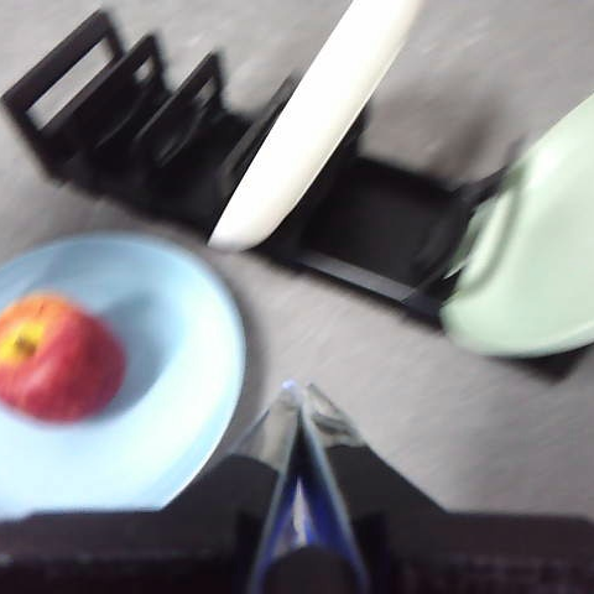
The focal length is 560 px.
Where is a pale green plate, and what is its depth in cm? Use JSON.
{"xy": [578, 254], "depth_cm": 31.0}
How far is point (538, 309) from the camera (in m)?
0.30
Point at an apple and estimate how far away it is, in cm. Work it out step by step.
Position in the image: (50, 359)
Edges: (21, 412), (82, 311)
Apparent span = sqrt((82 - 21)^2 + (412 - 311)^2) = 118 px
Real span: about 6.0 cm
Distance = focal length * real span / apparent span = 560 * 6.0 / 118 = 28.5 cm
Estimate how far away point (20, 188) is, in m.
0.44
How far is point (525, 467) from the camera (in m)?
0.32
